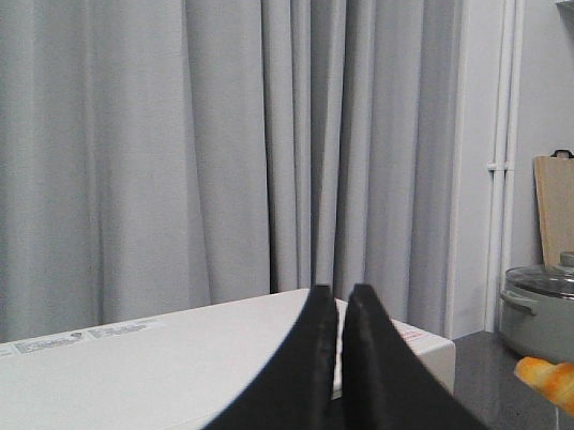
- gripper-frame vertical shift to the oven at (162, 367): Down by 19.0 cm.
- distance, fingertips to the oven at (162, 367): 31.0 cm.
